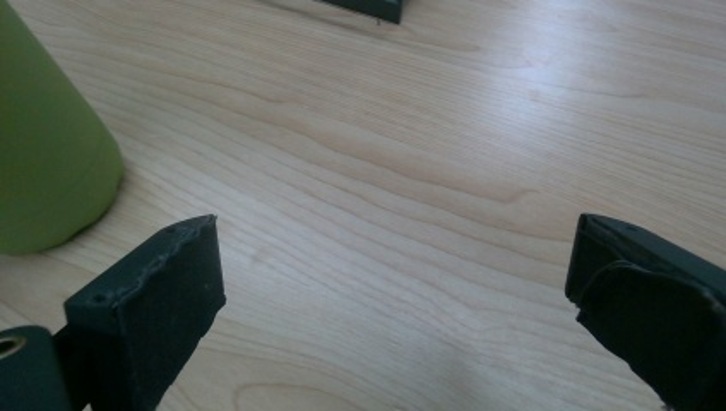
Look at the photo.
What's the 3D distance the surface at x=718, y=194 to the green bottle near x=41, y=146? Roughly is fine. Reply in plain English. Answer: The direct distance between the surface at x=718, y=194 and the green bottle near x=41, y=146 works out to 286 millimetres.
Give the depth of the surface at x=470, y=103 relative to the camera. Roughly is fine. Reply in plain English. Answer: From the viewpoint of this photo, the surface at x=470, y=103 is 206 millimetres away.
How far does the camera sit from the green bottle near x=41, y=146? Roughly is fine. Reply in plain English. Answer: The green bottle near x=41, y=146 lies at roughly 128 millimetres from the camera.
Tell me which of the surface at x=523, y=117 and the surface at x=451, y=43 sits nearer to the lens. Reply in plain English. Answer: Of the surface at x=451, y=43 and the surface at x=523, y=117, the one nearer the lens is the surface at x=523, y=117.
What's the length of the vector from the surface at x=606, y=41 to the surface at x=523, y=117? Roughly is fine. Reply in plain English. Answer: The direct distance between the surface at x=606, y=41 and the surface at x=523, y=117 works out to 101 millimetres.
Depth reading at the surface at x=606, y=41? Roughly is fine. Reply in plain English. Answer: From the lens, the surface at x=606, y=41 is about 241 millimetres away.
